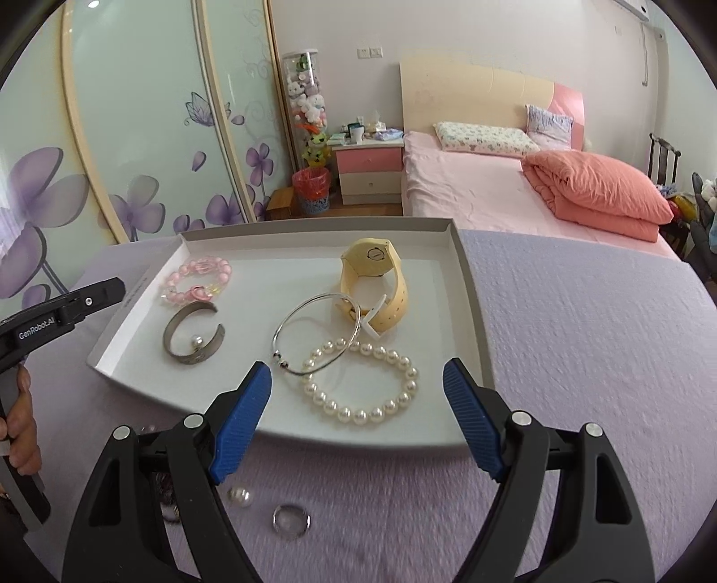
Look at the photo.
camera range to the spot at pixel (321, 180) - 5.7 feet
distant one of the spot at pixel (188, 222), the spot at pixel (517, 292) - The spot at pixel (188, 222)
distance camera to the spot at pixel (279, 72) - 5.0 feet
